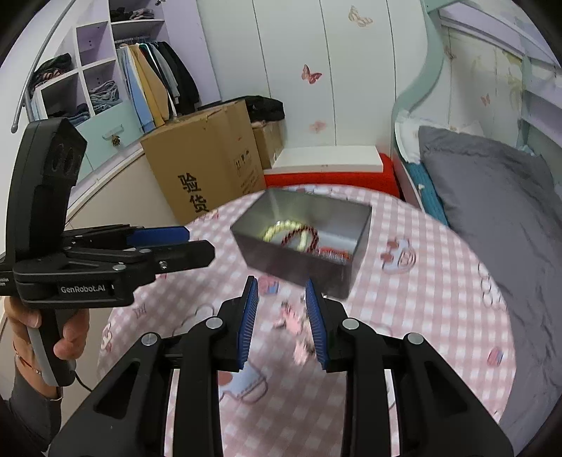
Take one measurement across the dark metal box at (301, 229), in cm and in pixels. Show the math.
Physical span ≈ 11.1 cm
Opposite edges: (284, 279), (313, 194)
Span in the image = √((313 − 284)² + (279 − 194)²) = 90 px
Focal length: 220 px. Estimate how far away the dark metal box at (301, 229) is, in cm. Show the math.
Distance = focal length × physical span ÷ span in the image = 220 × 11.1 ÷ 90 = 27.1 cm
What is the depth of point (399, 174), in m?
1.084
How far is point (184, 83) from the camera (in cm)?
102.2
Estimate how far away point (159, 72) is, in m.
0.835
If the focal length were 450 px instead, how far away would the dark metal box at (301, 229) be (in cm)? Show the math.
Distance = focal length × physical span ÷ span in the image = 450 × 11.1 ÷ 90 = 55.5 cm
